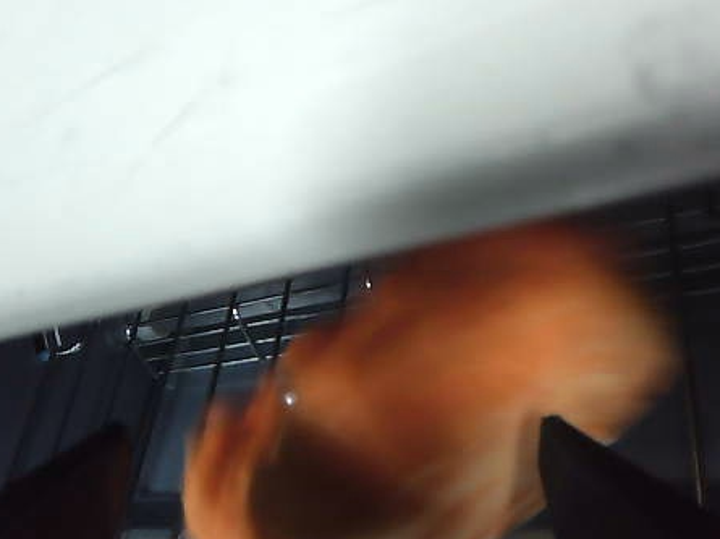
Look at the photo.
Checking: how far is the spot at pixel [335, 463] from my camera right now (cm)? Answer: Its depth is about 13.1 cm.
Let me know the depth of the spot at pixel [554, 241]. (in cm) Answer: Roughly 14.8 cm.
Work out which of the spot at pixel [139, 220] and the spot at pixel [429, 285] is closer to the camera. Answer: It looks like the spot at pixel [139, 220] is nearer.
